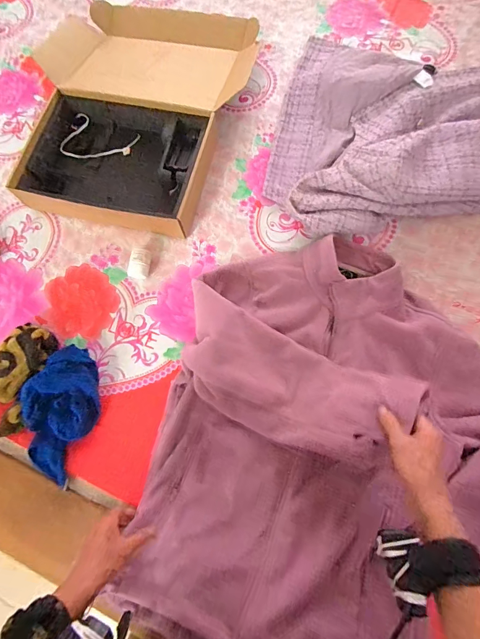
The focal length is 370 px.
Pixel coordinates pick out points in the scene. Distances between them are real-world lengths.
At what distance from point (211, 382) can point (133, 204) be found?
43.5cm

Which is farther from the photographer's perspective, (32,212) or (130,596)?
(32,212)

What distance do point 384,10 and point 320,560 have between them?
1.14m

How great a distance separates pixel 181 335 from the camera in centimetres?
67.6

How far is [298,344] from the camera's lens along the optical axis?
0.63 meters

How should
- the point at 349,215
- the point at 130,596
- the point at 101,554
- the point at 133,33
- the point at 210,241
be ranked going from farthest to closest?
the point at 133,33, the point at 210,241, the point at 349,215, the point at 130,596, the point at 101,554

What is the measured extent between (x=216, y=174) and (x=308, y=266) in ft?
0.93

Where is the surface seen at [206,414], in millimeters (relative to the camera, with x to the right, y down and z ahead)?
(-56, 156, 638)

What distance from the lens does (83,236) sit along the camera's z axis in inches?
28.78

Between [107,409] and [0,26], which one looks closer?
[107,409]

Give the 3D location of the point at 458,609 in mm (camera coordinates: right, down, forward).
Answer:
(201, 266, 373)

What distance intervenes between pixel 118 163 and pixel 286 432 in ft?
2.08

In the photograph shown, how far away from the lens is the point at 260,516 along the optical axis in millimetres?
596

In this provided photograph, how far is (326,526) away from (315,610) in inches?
3.91

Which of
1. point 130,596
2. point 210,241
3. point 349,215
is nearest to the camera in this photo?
point 130,596

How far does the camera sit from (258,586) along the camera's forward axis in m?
0.56

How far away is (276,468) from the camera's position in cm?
61.5

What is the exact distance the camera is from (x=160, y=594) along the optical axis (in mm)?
559

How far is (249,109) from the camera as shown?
2.572 ft

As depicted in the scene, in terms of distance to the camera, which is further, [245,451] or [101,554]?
[245,451]

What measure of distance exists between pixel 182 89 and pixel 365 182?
485 mm

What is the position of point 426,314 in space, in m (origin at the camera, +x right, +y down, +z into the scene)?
(0.313, -0.011, 0.627)

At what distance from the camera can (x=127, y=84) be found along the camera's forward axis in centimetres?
78.2
